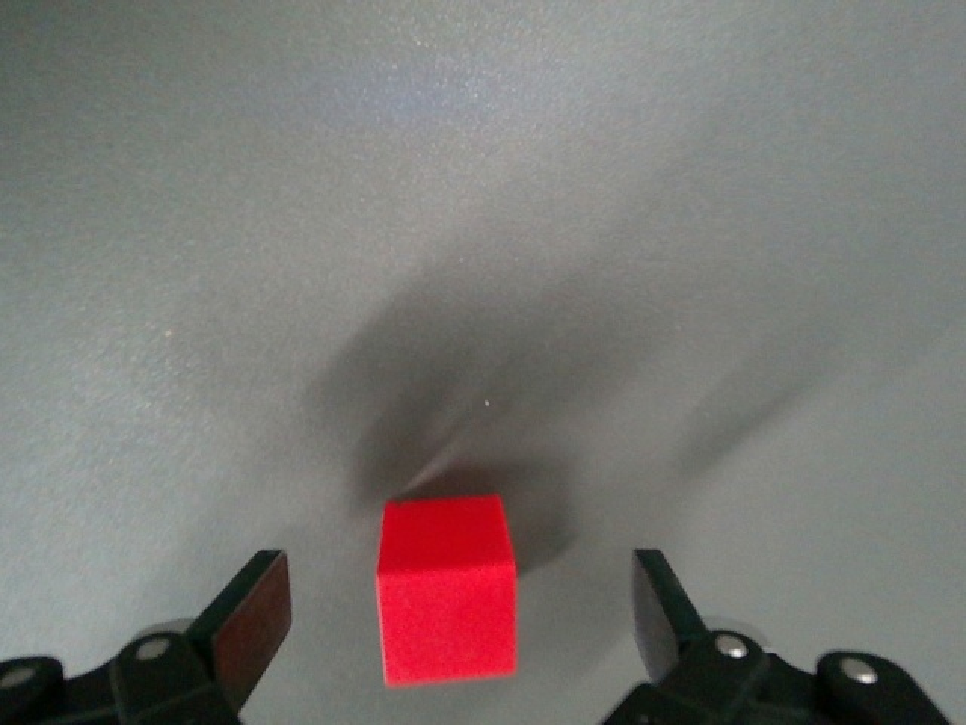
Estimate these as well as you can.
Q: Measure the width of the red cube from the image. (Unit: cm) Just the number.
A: 3
